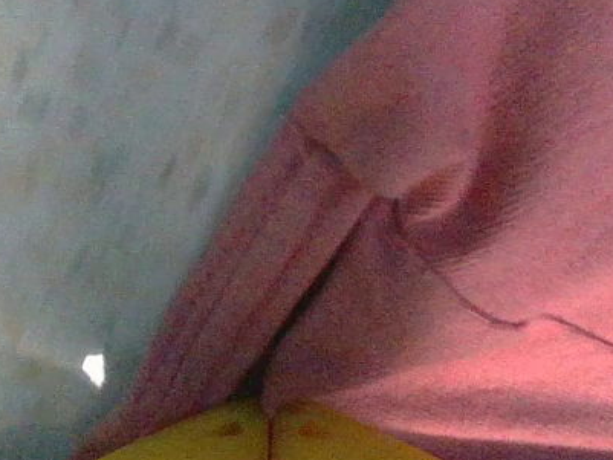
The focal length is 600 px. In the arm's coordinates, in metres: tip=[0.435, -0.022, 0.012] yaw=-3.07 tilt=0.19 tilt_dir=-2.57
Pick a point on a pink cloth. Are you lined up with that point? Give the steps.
Pink cloth: at (517, 167)
Spot straight below the gripper: (269, 431)
Offset right in the image ≈ 0.030 m
Offset up in the image ≈ 0.044 m
Image right, in the arm's axes = (cos(yaw), sin(yaw)) = (cos(-3.07), sin(-3.07)) = (-0.997, -0.072)
Image up, in the arm's axes = (-sin(yaw), cos(yaw)) = (0.072, -0.997)
Move = offset right · image right + offset up · image up = 0.030 · (-0.997, -0.072) + 0.044 · (0.072, -0.997) = (-0.027, -0.046) m
New position = tip + move = (0.435, -0.022) + (-0.027, -0.046) = (0.408, -0.068) m
Length of the move = √((-0.027)² + (-0.046)²) = 0.053 m
Lined up (within 0.02 m)? 0.053 ≥ 0.02, so no
